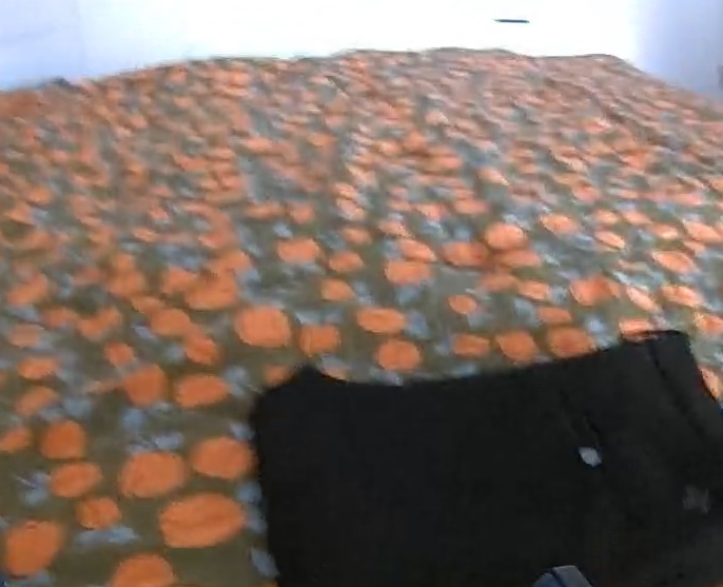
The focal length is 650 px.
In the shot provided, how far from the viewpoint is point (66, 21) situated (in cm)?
205.4

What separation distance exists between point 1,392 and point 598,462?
0.505 metres

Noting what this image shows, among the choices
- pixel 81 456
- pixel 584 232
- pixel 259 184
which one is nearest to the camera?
pixel 81 456

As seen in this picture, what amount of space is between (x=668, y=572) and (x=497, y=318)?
0.301m

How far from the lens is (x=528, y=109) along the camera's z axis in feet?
3.955

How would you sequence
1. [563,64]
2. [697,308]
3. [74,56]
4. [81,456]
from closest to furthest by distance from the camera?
[81,456] < [697,308] < [563,64] < [74,56]

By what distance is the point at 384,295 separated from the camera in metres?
0.637

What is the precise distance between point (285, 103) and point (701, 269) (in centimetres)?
88.6

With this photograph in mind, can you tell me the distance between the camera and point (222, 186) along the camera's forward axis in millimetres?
910

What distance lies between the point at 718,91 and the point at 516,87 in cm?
221.4

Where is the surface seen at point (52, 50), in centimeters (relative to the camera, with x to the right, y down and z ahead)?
(-109.5, -94.2, 209.4)

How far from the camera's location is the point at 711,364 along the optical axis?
53.0 centimetres

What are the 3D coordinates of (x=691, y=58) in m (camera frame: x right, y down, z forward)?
(1.661, -1.201, 2.792)

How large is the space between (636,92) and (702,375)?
3.556 ft

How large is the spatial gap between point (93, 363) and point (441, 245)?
393 mm

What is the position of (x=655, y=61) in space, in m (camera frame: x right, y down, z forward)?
(1.437, -1.146, 2.787)

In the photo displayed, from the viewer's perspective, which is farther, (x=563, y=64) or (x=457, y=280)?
(x=563, y=64)

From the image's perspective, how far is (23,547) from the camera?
37.7cm

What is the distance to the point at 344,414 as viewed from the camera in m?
0.475

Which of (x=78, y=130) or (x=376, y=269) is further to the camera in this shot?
(x=78, y=130)

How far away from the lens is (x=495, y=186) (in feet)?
2.844

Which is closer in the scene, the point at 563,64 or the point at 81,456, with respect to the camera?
the point at 81,456

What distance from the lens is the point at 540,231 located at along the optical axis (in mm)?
746
